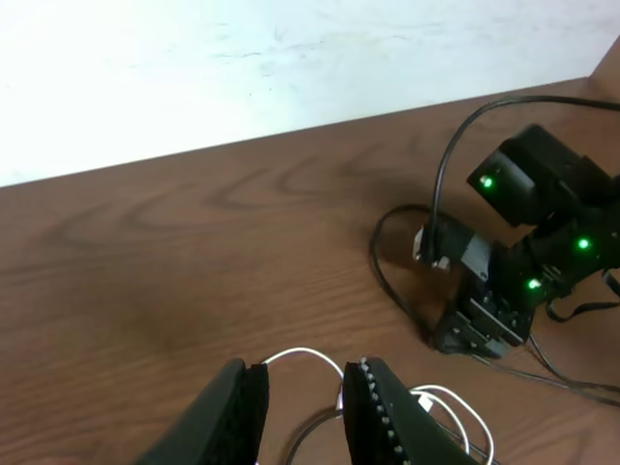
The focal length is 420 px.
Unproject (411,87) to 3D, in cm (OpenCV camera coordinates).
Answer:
(17.1, -24.7, 71.2)

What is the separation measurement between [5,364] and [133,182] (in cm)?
25.8

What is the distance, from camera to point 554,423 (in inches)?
17.54

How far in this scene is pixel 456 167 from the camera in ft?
2.22

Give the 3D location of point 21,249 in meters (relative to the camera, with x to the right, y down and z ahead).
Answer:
(-0.330, 0.020, 0.473)

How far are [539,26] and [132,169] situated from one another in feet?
2.37

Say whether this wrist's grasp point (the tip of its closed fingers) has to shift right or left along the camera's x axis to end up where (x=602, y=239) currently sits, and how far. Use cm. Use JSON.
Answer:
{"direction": "right", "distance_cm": 20.9}

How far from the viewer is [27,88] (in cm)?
44.9

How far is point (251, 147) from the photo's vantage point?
2.072ft

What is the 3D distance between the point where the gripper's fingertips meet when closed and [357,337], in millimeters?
389

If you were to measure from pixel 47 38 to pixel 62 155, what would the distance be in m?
0.15

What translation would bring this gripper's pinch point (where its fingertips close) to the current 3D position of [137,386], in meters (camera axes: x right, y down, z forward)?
(-0.166, 0.116, 0.308)

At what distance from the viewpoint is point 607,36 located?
2.799ft

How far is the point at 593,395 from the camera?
0.47 m

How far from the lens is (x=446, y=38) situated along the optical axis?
0.66 metres

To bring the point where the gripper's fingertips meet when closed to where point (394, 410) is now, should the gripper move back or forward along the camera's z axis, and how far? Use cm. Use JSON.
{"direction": "back", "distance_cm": 2.6}

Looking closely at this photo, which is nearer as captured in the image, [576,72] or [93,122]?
[93,122]

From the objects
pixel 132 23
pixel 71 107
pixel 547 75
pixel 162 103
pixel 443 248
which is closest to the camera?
pixel 443 248

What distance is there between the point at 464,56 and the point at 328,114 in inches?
10.18

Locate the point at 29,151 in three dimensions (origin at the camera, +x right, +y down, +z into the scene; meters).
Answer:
(-0.343, -0.098, 0.504)

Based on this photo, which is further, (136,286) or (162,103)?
(162,103)

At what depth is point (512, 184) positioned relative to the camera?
13.01 inches

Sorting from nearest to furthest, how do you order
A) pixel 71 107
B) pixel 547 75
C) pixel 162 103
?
pixel 71 107, pixel 162 103, pixel 547 75

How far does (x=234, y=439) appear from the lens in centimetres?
7.7

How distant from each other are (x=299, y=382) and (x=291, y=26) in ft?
1.40

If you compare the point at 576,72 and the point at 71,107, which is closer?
the point at 71,107

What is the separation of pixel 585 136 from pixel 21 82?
0.90 metres
